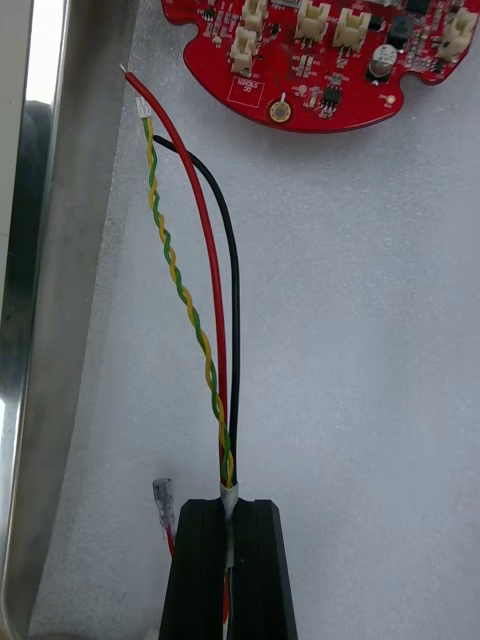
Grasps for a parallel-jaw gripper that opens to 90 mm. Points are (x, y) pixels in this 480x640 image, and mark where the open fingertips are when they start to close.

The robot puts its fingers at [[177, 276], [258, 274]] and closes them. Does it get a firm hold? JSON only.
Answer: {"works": true}

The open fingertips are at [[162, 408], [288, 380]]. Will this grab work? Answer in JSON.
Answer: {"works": true}

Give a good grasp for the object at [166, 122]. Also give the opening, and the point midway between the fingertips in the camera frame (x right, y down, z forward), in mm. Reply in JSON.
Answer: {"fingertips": [[181, 276], [253, 265]], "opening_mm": 26, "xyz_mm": [-5, -17, 136]}

